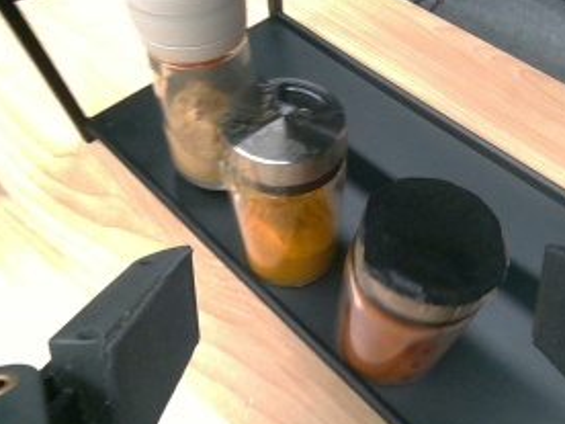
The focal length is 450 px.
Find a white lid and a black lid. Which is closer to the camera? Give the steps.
White lid: pixel (189, 23), depth ≈ 20.3 cm
Black lid: pixel (432, 242), depth ≈ 15.4 cm
Comparison: 15.4 < 20.3
Closer: black lid
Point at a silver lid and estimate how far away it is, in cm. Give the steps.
Pixel: (285, 134)
Edge pixels: (232, 144), (345, 124)
Apparent span = √((345 - 232)² + (144 - 124)²) = 115 px
Physical span ≈ 4.7 cm
Depth = focal length × physical span / apparent span = 450 × 4.7 / 115 = 18.4 cm
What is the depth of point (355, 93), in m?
0.354
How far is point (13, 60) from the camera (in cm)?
38.3
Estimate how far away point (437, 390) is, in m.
0.233
